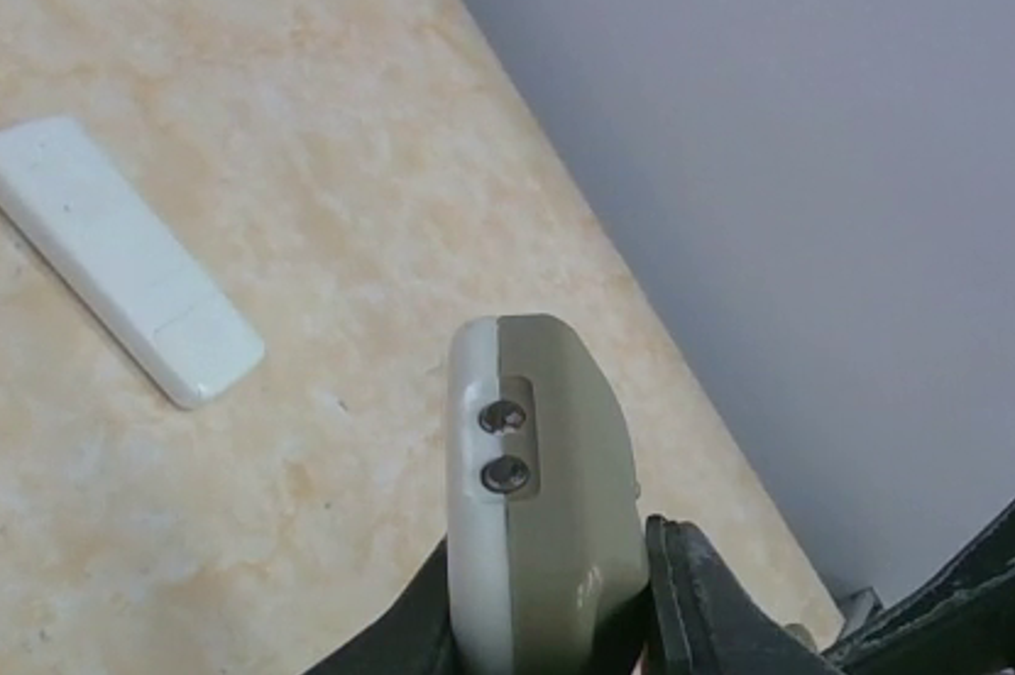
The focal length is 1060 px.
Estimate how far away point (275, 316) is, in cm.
50.9
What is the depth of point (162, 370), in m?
0.429
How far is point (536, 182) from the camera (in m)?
0.795
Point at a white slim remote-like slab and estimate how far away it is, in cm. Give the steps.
Location: (45, 172)
Endpoints: (8, 130), (233, 382)
Apparent span = sqrt((233 - 8)^2 + (382 - 130)^2) = 338 px
Actual span ≈ 13.2 cm
Depth = focal length * actual span / apparent span = 1060 * 13.2 / 338 = 41.4 cm
